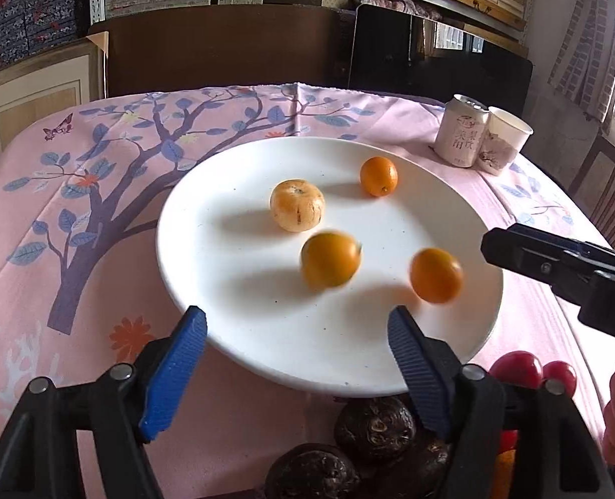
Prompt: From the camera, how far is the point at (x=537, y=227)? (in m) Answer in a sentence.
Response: I'd say 0.304 m.

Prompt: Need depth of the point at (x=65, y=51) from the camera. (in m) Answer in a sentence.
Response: It's about 0.619 m away.

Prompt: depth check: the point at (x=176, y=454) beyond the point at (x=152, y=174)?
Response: No

